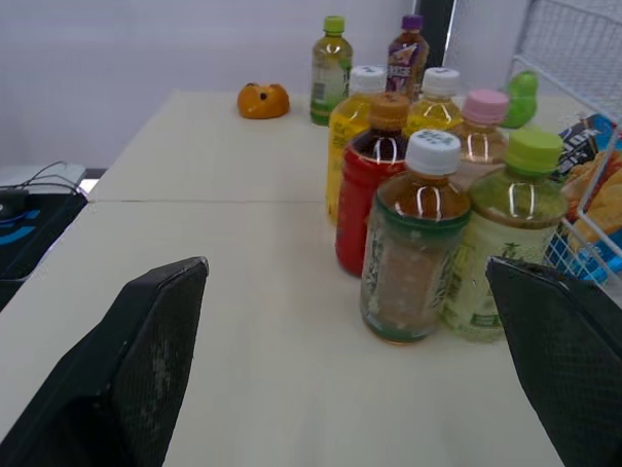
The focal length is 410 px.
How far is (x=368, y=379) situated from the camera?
0.277 m

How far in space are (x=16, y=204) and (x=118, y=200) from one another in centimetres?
44.2

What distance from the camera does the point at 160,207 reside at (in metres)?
0.453

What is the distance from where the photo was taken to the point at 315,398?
0.265 meters

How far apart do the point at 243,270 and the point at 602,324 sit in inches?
12.62

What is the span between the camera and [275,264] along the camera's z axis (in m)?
0.373

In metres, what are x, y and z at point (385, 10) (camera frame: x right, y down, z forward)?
(0.153, -0.460, 0.828)

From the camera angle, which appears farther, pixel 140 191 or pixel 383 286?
pixel 140 191

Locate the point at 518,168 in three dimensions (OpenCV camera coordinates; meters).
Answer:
(0.121, -0.038, 0.234)

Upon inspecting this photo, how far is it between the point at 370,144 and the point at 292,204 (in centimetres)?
17.7

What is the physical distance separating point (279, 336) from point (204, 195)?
228 mm

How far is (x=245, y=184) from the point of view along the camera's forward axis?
1.611 feet

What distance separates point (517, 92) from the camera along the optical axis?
60.3 cm

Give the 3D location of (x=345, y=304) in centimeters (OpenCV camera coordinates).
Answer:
(2.9, 5.8, 33.2)

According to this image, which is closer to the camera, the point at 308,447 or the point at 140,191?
the point at 308,447

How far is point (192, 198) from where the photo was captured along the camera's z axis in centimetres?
46.7

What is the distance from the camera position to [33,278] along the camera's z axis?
36.2 cm

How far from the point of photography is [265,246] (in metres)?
0.395

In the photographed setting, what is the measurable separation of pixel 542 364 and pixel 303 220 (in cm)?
35.7

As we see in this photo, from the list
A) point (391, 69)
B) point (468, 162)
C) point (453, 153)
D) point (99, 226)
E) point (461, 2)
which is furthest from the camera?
point (461, 2)

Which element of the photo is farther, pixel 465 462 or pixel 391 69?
pixel 391 69

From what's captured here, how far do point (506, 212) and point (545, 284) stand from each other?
177mm

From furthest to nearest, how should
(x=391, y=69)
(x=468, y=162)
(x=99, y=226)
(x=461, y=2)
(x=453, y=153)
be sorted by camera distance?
1. (x=461, y=2)
2. (x=391, y=69)
3. (x=99, y=226)
4. (x=468, y=162)
5. (x=453, y=153)
